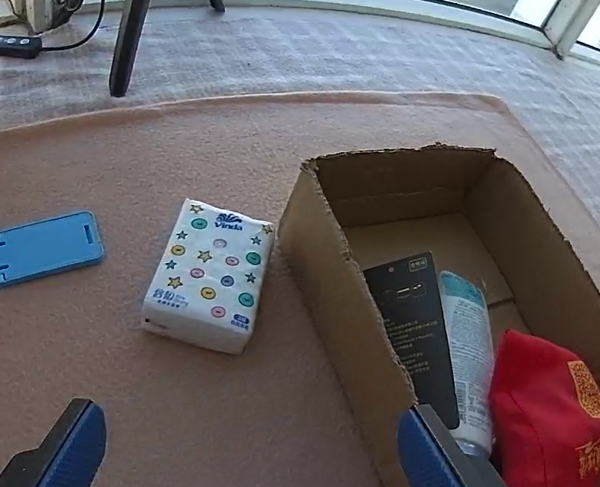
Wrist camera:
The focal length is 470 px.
straight-line distance the surface at column 477, row 27 to the surface at column 412, row 246: 546 mm
straight-line distance the surface at column 250, row 306 to the surface at column 133, row 29: 240 mm
straight-line distance the surface at column 186, row 439 to the surface at column 346, row 167: 168 mm
the surface at column 412, row 246 camera distance: 316 mm
closer to camera (the surface at column 477, row 27 vs the surface at column 43, row 348): the surface at column 43, row 348
